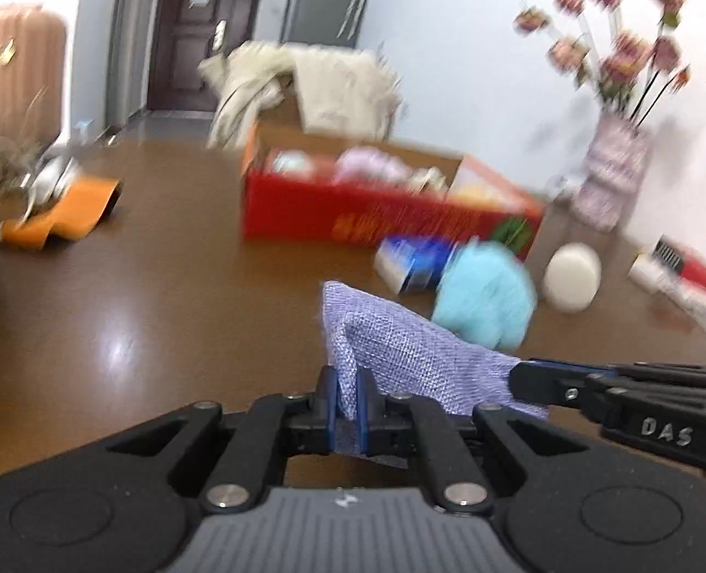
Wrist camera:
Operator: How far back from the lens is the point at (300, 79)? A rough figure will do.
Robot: 1.06 meters
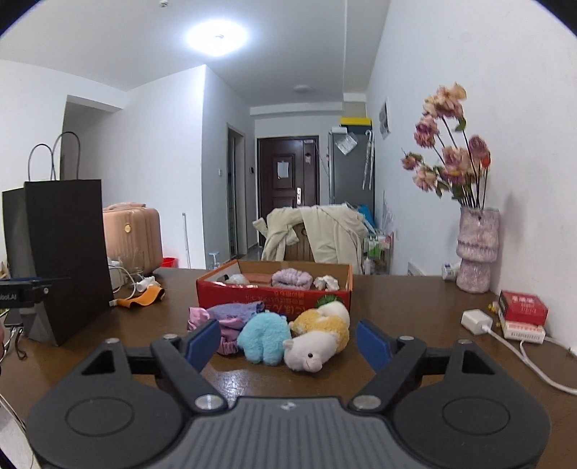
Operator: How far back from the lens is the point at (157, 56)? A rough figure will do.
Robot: 2.09 meters
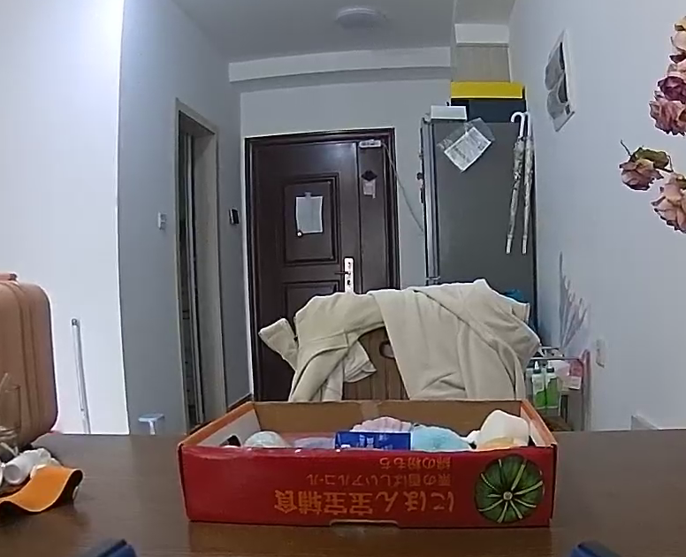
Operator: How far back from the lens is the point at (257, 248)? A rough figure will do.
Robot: 5.19 meters
